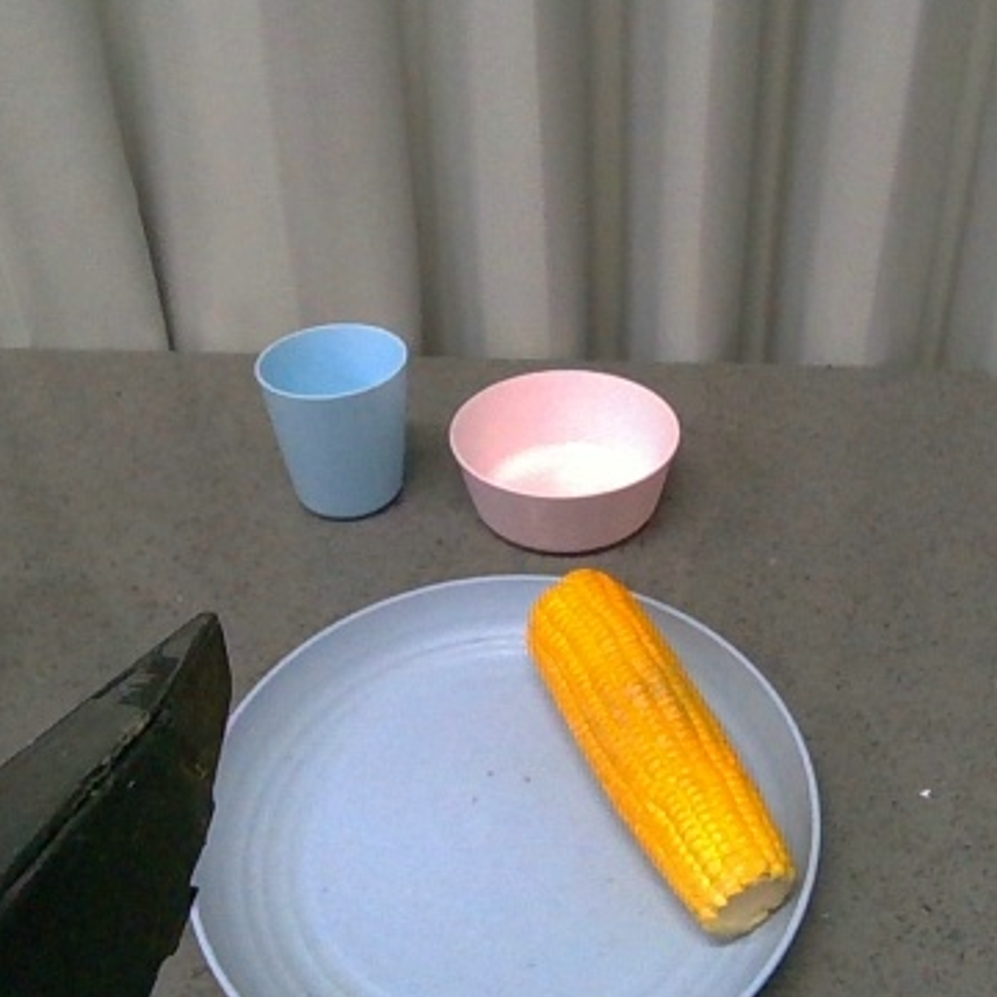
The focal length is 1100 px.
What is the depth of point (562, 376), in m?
0.632
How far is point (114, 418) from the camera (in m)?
0.680
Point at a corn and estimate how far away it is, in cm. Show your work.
Location: (666, 747)
Endpoints: (560, 581), (758, 923)
Apparent size = √((758 - 560)² + (923 - 581)²) = 395 px
Actual size ≈ 15.0 cm
Distance from the camera = focal length × actual size / apparent size = 1100 × 15.0 / 395 = 41.8 cm
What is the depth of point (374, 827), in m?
0.410
